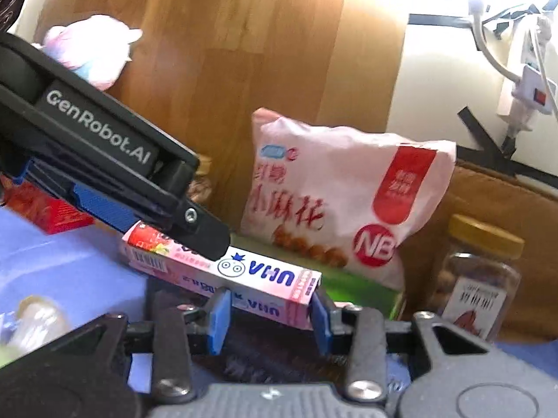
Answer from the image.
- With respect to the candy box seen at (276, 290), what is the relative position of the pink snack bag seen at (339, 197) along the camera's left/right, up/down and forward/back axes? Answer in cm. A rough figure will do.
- right 7 centimetres, up 5 centimetres, forward 19 centimetres
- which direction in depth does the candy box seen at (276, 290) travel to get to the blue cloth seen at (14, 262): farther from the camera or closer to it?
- farther
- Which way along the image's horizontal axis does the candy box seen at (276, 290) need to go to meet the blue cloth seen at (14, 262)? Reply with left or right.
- left
